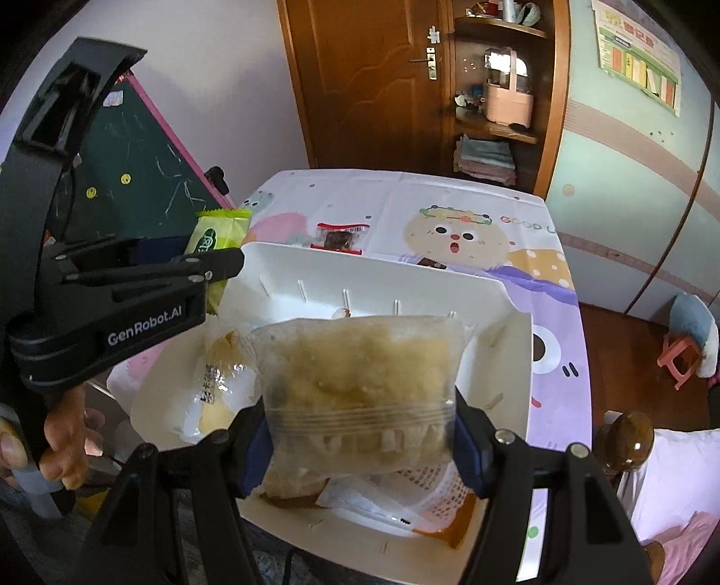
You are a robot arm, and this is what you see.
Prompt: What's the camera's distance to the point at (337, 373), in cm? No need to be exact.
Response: 9 centimetres

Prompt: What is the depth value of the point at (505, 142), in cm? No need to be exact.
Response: 107 centimetres

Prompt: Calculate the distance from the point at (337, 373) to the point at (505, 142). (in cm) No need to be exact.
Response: 151 centimetres

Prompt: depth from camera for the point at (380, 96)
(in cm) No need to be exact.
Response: 116 centimetres

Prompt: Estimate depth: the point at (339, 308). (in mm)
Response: 326 millimetres

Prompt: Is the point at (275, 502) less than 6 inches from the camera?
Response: no

